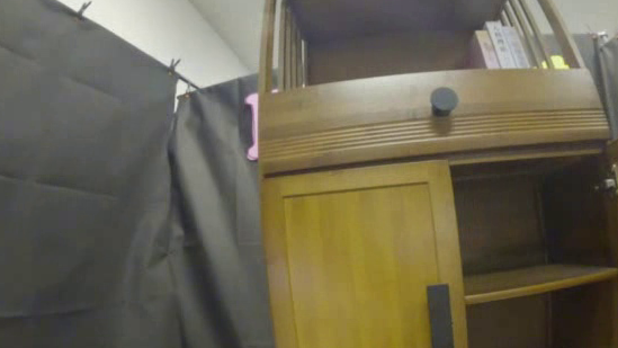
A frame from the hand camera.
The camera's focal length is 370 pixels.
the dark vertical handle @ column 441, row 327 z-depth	435 millimetres.
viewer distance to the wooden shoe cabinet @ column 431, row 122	533 millimetres.
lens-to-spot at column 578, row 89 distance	487 millimetres.
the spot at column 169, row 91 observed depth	1613 millimetres.
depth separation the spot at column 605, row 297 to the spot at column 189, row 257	874 millimetres.
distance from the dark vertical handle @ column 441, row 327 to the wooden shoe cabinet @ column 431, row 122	351 millimetres.
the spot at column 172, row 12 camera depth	2118 millimetres.
